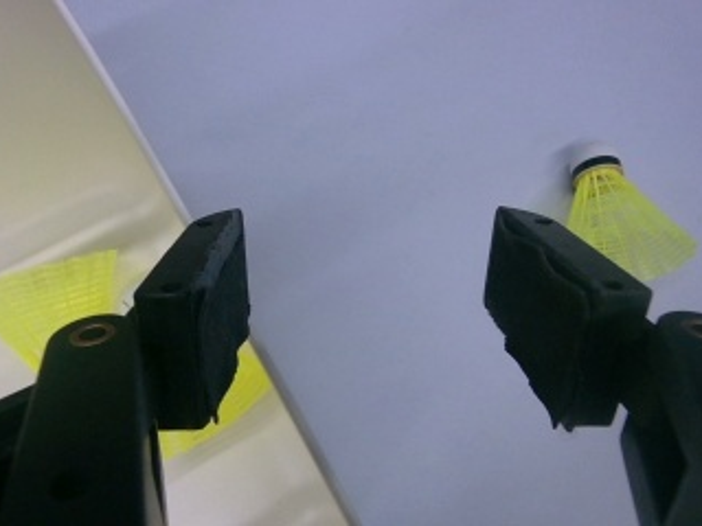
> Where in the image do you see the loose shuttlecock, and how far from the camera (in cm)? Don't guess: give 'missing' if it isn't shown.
(628,215), 25 centimeters
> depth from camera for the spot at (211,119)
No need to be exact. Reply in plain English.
The depth is 27 centimeters.
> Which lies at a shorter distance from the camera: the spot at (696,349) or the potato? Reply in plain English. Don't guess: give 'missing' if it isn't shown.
missing
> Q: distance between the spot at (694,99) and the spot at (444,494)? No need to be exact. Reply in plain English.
They're about 30 centimeters apart.
